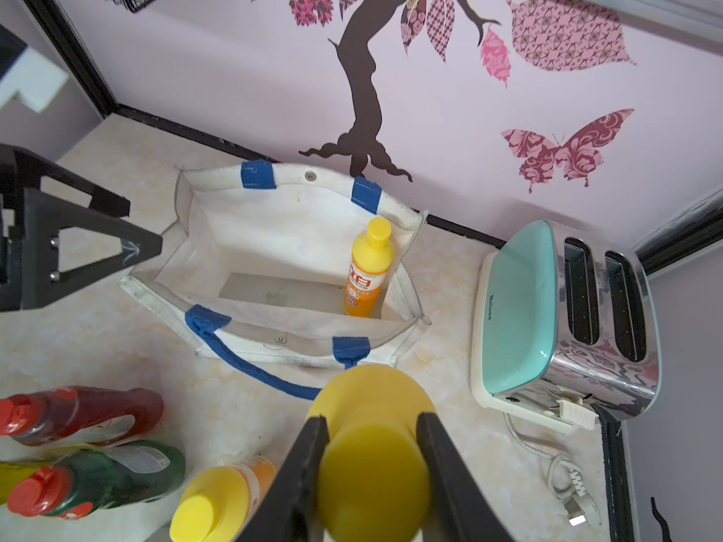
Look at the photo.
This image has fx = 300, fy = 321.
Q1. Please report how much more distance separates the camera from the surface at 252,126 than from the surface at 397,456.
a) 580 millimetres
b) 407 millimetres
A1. a)

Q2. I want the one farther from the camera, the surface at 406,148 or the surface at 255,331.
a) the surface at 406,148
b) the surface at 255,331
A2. a)

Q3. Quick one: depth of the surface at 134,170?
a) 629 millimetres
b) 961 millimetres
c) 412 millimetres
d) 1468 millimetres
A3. a)

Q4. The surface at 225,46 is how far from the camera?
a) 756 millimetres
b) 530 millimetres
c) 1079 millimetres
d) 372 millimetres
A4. b)

